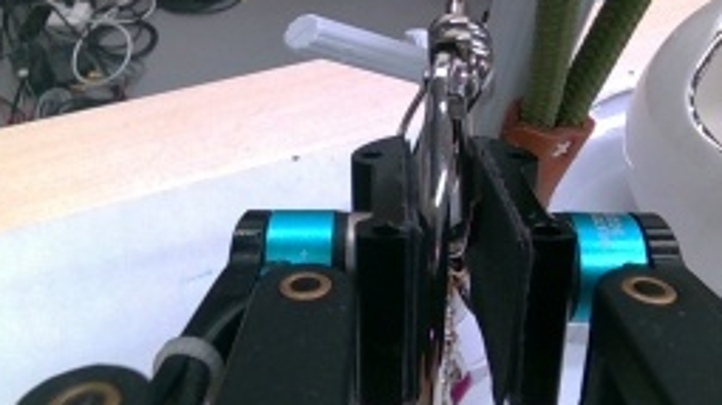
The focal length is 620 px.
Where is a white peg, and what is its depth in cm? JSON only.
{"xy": [346, 46], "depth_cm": 11.0}
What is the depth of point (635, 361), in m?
0.060
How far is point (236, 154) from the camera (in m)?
0.310
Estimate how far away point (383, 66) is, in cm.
10.1
